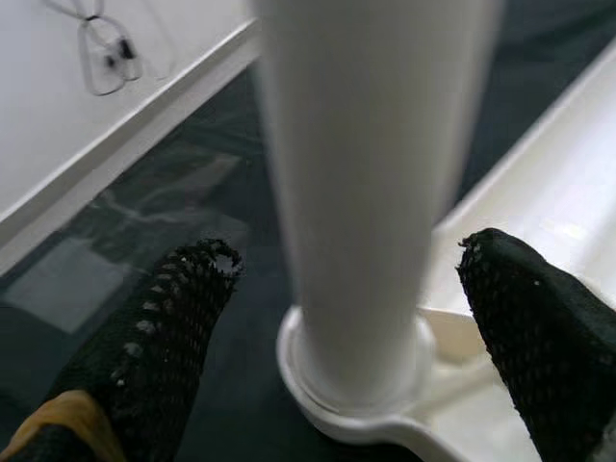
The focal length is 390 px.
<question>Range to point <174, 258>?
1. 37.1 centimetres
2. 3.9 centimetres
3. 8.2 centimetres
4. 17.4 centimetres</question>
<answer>3.</answer>
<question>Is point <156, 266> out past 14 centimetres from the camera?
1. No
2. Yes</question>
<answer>1.</answer>
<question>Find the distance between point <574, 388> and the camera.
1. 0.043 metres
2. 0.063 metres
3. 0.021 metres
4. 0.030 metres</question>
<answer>2.</answer>
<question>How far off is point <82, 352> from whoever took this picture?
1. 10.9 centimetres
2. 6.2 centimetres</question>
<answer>2.</answer>
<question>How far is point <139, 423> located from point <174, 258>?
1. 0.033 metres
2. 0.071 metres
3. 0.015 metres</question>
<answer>1.</answer>
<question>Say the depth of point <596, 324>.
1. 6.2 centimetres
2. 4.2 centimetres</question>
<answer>1.</answer>
